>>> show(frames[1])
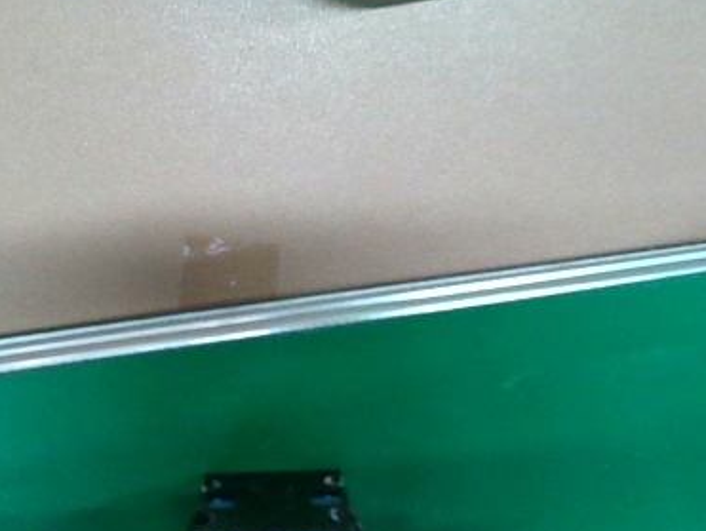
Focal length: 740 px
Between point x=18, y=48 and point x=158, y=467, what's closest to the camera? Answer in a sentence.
Between point x=18, y=48 and point x=158, y=467, the one more in the foreground is point x=158, y=467.
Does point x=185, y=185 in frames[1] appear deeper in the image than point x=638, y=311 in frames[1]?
Yes.
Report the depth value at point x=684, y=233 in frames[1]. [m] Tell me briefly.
Point x=684, y=233 in frames[1] is at a depth of 0.238 meters.
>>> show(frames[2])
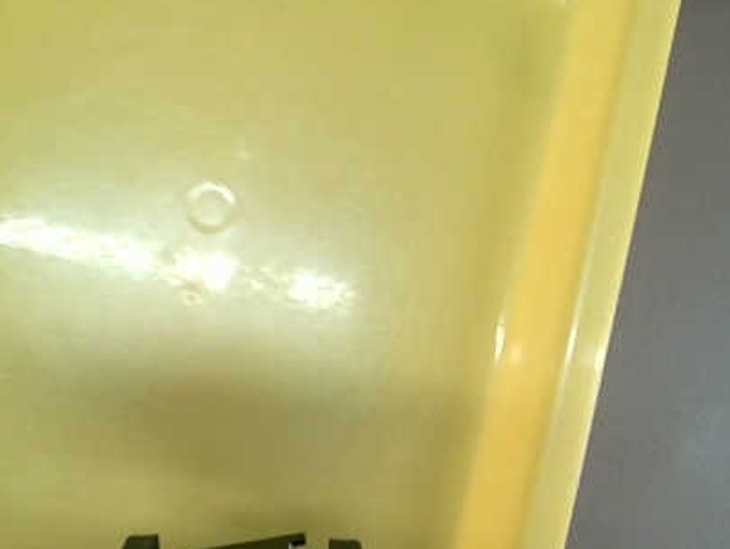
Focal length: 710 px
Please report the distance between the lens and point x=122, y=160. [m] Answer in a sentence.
From the look of it, point x=122, y=160 is 0.229 meters from the camera.
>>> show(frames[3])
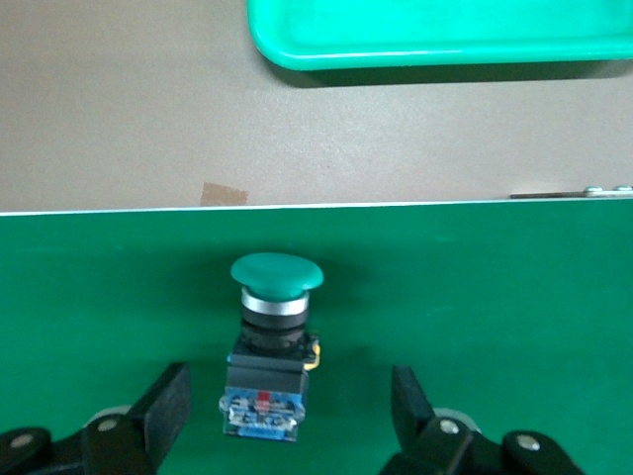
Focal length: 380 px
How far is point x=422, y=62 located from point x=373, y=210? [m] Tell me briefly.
Straight-line distance, point x=422, y=62 to point x=373, y=210: 0.100 meters.
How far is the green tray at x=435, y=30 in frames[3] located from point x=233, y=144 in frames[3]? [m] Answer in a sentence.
In the real scene, the green tray at x=435, y=30 in frames[3] and point x=233, y=144 in frames[3] are separated by 0.145 meters, point to point.
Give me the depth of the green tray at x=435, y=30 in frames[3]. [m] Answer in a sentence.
The green tray at x=435, y=30 in frames[3] is at a depth of 0.235 meters.
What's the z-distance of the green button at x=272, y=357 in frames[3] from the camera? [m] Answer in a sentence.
The camera's distance to the green button at x=272, y=357 in frames[3] comes out to 0.153 meters.
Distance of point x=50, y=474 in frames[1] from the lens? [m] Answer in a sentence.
Along the camera's viewing axis, point x=50, y=474 in frames[1] is 0.159 meters out.
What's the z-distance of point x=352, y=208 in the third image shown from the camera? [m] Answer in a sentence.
The distance from the camera to point x=352, y=208 in the third image shown is 0.179 meters.
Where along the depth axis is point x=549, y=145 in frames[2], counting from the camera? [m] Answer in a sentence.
In camera coordinates, point x=549, y=145 in frames[2] has a depth of 0.255 meters.
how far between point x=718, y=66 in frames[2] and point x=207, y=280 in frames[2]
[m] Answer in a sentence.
The actual distance between point x=718, y=66 in frames[2] and point x=207, y=280 in frames[2] is close to 0.203 meters.
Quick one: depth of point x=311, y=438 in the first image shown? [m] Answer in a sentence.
The range from the camera to point x=311, y=438 in the first image shown is 0.163 meters.
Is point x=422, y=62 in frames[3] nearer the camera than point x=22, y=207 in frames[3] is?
Yes.
